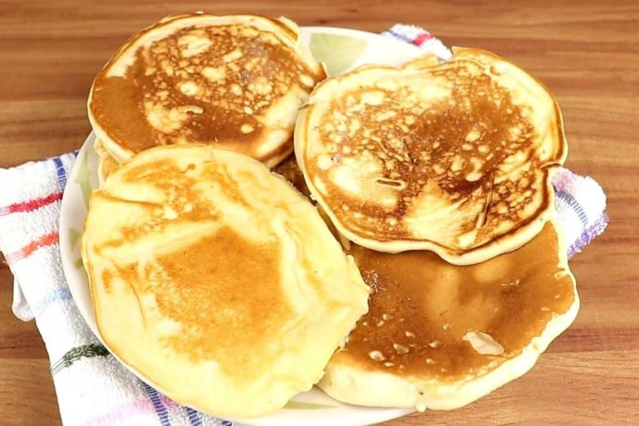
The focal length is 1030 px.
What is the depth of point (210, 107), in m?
0.534
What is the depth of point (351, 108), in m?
0.536
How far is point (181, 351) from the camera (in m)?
0.450
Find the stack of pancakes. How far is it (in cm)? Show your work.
Pixel: (358, 187)
Opposite edges: (94, 191), (565, 260)
Span in the image = sqrt((565 - 94)**2 + (260 - 191)**2) = 476 px
Actual span ~ 22.5 cm
Distance from the camera = focal length * actual span / span in the image = 1030 * 22.5 / 476 = 48.7 cm
